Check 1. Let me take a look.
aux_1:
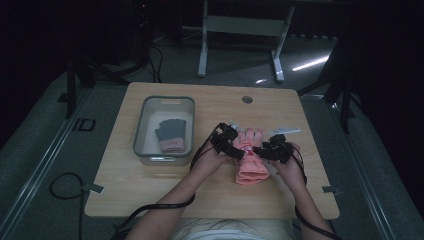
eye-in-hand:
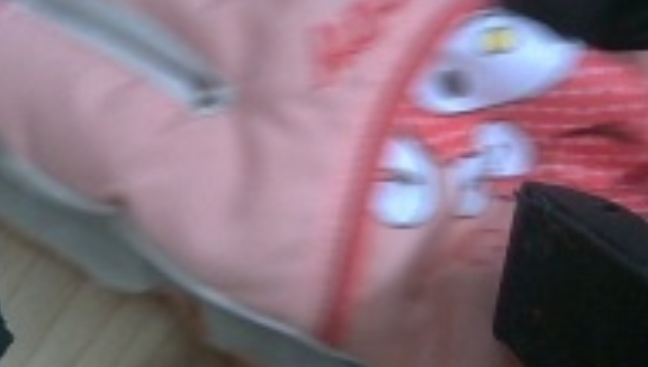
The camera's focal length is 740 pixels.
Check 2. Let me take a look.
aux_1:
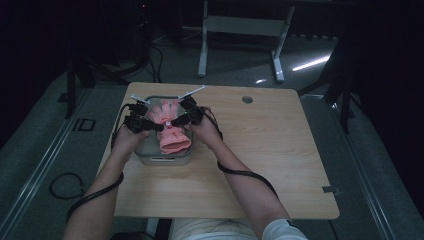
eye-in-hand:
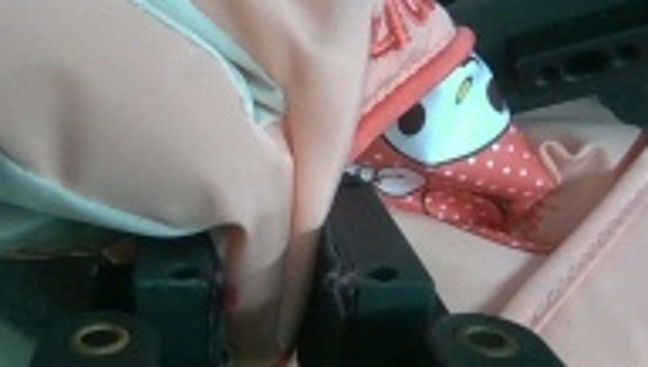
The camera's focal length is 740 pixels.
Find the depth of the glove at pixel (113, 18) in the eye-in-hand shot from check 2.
70mm.
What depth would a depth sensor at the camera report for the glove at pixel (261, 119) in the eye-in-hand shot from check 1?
90mm.
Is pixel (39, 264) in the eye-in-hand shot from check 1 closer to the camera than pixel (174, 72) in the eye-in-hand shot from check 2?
No.
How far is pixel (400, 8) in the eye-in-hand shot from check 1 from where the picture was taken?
98mm.
